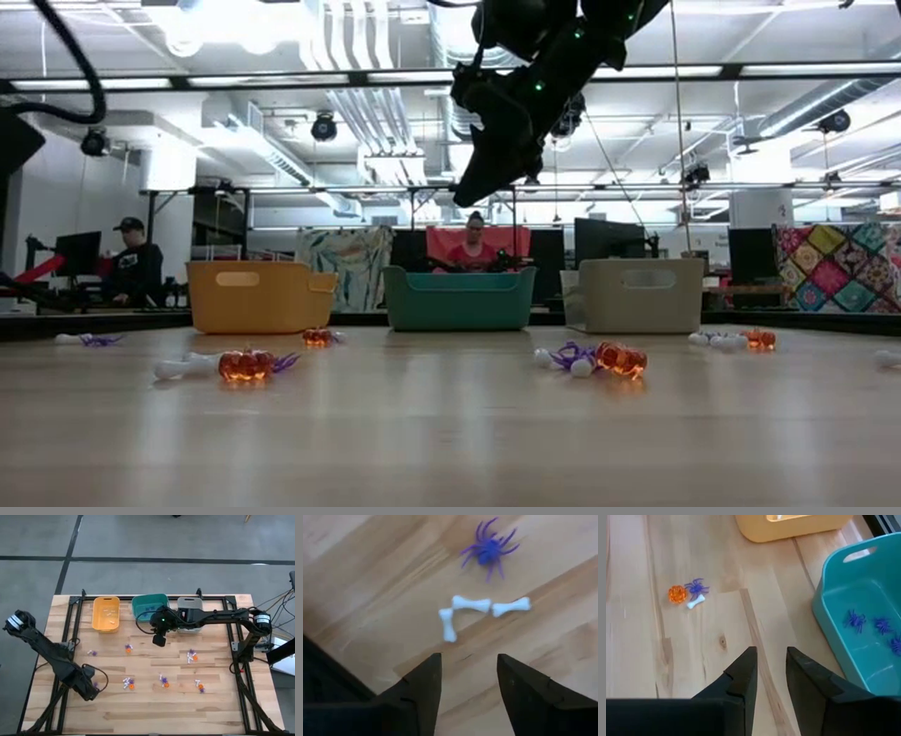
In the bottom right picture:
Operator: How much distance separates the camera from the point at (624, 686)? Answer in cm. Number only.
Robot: 22.3
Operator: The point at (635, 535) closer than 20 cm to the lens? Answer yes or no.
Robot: no
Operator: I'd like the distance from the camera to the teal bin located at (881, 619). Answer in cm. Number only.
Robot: 26.9
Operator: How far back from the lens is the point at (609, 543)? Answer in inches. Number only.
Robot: 11.1
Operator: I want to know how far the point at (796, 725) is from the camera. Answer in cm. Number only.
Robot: 22.3
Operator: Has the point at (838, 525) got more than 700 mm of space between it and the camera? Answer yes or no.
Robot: no
